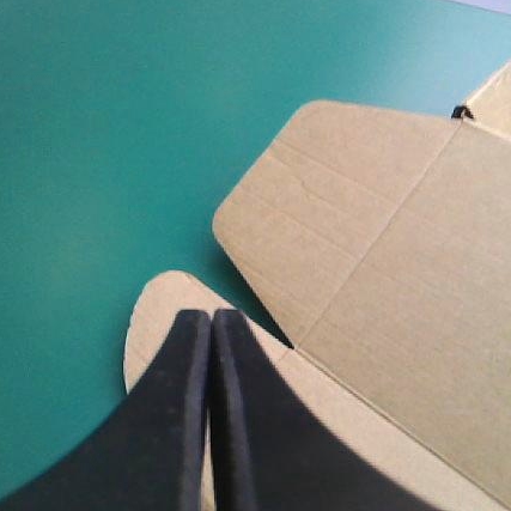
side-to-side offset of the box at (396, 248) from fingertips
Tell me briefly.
10.9 centimeters right or so.
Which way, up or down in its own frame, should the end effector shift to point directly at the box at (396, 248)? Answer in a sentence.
You'd move down.
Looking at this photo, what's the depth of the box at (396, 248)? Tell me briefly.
Around 33.9 centimeters.
